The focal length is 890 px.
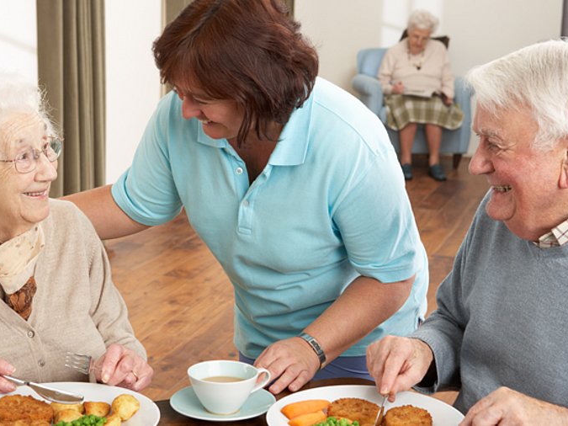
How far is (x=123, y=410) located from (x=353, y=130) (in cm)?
70

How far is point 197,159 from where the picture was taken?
1.83 metres

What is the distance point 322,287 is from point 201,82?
52 centimetres

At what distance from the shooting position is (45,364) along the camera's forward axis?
162 cm

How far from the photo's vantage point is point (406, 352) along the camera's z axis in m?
1.50

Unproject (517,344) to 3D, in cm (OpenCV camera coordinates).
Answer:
(38, 21, 146)

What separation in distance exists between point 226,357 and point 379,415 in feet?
7.11

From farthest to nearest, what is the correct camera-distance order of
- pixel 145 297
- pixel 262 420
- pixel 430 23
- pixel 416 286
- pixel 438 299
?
pixel 430 23 > pixel 145 297 > pixel 416 286 > pixel 438 299 > pixel 262 420

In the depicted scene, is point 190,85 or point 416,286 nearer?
point 190,85

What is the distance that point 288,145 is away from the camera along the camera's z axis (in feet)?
5.59

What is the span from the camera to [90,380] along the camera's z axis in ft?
5.30

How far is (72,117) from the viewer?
15.7 ft

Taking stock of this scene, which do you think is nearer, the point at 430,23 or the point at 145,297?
the point at 145,297

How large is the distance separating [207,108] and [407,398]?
0.62 m

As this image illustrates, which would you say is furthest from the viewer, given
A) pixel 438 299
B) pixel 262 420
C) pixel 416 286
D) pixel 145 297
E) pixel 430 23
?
pixel 430 23

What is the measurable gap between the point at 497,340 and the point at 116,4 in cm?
451

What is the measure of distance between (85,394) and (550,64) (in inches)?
35.0

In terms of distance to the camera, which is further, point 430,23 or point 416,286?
point 430,23

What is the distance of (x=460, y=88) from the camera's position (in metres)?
7.77

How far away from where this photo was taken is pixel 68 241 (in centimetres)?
172

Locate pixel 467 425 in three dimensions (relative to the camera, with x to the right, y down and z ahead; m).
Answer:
(0.26, 0.30, 1.29)

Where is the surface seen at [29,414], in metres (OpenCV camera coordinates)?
(-0.38, 0.30, 1.33)

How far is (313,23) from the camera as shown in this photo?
884cm
